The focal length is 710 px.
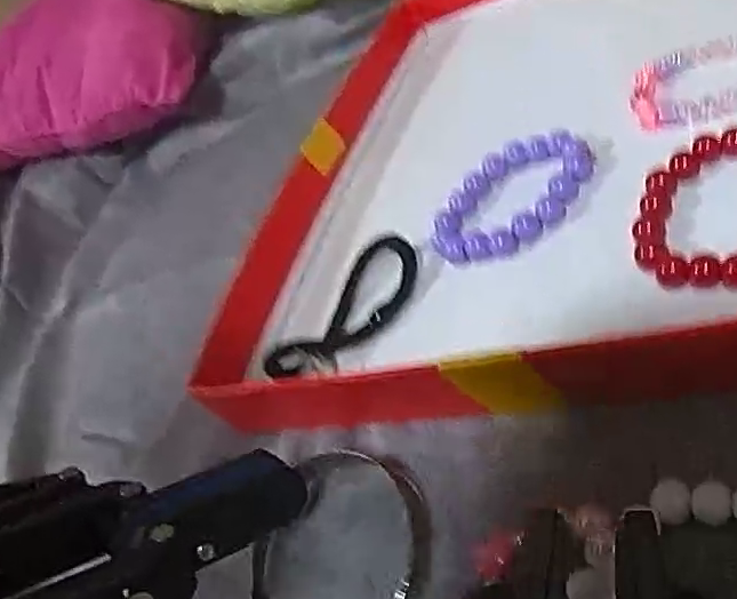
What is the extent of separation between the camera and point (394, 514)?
0.643 ft

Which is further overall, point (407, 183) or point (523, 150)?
point (407, 183)

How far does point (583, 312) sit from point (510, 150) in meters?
0.085

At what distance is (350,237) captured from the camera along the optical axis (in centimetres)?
30.5

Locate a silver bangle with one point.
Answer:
(405, 535)

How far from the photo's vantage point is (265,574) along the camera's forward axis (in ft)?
0.712

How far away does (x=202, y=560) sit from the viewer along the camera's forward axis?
178 mm

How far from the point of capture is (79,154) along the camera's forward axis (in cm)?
70.1

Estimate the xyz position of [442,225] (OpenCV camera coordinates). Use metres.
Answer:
(0.026, -0.026, 0.252)

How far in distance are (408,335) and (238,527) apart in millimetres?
87

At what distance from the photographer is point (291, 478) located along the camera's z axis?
206mm

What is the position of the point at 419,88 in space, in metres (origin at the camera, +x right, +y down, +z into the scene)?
(0.023, -0.111, 0.362)

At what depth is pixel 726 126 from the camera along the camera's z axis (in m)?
0.200

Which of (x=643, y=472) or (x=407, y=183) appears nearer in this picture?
(x=643, y=472)

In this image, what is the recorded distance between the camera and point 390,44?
38.3 centimetres

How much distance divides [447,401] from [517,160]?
102 mm

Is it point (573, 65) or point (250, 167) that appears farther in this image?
point (250, 167)

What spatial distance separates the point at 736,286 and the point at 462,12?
0.282m
